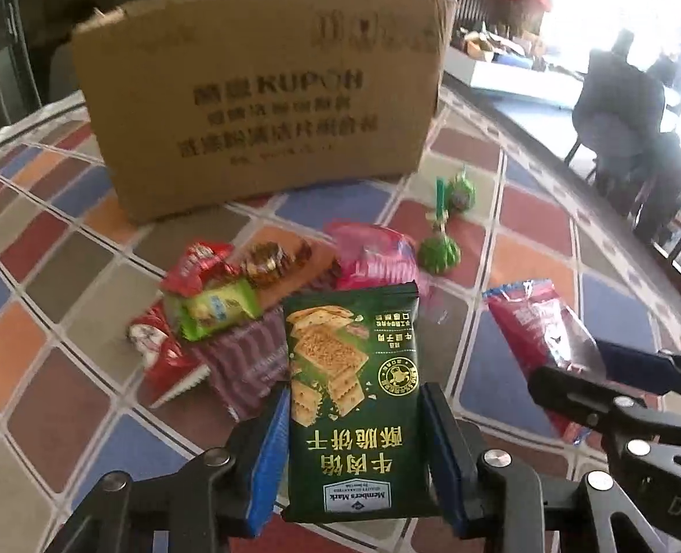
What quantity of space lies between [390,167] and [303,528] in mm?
246

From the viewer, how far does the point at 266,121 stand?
0.671 feet

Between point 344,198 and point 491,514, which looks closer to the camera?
point 491,514

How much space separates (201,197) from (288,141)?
0.237ft

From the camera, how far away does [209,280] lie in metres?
0.20

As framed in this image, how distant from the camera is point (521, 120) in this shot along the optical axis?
7.089ft

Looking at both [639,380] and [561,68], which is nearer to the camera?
[639,380]

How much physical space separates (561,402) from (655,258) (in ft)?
0.87

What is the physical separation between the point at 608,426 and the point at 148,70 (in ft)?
0.86

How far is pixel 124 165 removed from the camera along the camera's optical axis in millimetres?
190

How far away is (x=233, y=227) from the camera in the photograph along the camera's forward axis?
0.24 meters

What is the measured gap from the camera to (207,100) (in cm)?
18.0

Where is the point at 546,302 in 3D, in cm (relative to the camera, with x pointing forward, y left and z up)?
(15.1, -9.9, -1.1)

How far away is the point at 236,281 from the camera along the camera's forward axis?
0.19 meters

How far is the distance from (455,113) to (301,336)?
0.37 m

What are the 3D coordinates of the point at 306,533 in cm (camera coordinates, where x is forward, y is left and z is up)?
(12.2, 1.6, -10.8)

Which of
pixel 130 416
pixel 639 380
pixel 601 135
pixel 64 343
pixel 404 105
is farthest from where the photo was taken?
pixel 601 135

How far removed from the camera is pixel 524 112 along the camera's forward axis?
7.442 feet

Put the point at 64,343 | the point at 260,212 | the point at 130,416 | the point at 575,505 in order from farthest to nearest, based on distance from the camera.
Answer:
the point at 260,212, the point at 64,343, the point at 130,416, the point at 575,505

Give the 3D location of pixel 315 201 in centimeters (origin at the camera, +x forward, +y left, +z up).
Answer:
(25.6, 1.8, 5.5)

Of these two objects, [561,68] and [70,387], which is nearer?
[70,387]

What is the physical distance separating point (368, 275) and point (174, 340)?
0.333ft

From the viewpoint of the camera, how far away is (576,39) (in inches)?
83.63
